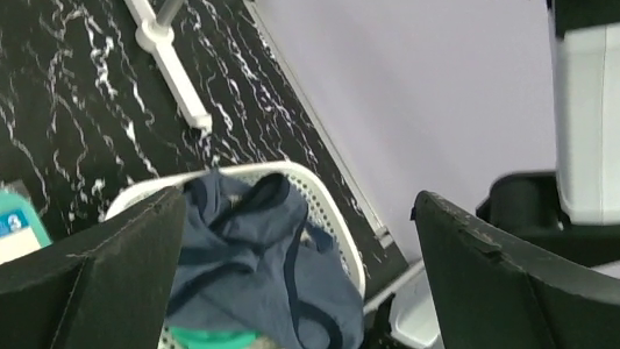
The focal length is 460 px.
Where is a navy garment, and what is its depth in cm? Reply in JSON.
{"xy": [258, 269], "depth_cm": 54.2}
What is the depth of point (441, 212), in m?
0.125
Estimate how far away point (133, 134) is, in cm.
65.1
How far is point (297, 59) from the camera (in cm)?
105.6
